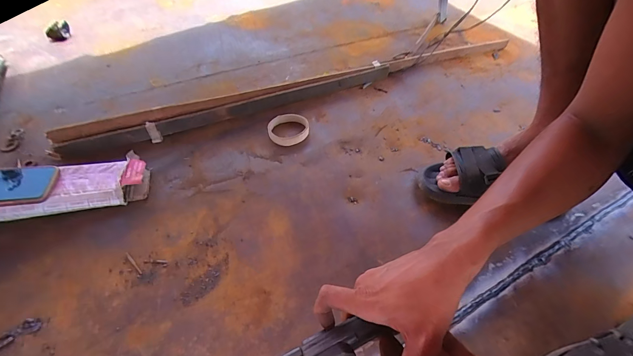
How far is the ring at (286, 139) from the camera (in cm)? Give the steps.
Edges: (267, 130), (309, 130)
Real size ≈ 9.1 cm
Apparent size = 309 − 267 = 42 px
Focal length ≈ 300 px
Depth = focal length × real size / apparent size = 300 × 9.1 / 42 = 65.0 cm
